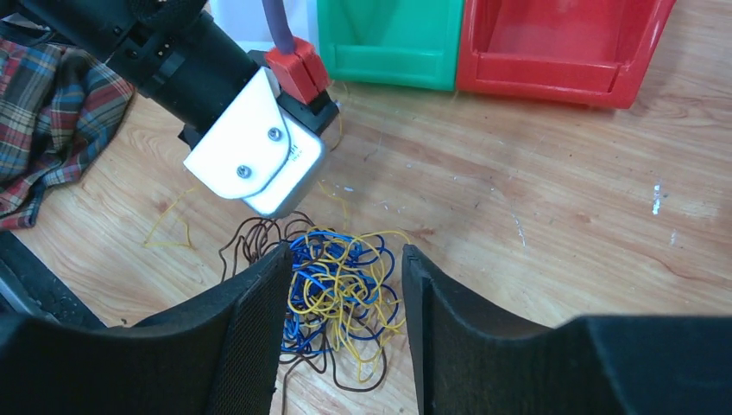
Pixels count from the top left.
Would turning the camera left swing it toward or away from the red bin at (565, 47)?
away from
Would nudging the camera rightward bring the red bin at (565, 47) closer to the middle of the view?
yes
